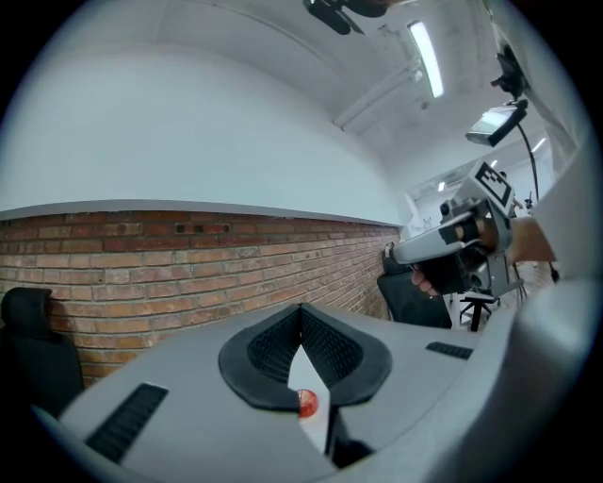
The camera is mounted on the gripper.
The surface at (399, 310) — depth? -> 0.813 m
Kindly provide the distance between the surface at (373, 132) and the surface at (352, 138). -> 0.732 m
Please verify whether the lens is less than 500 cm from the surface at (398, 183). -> yes
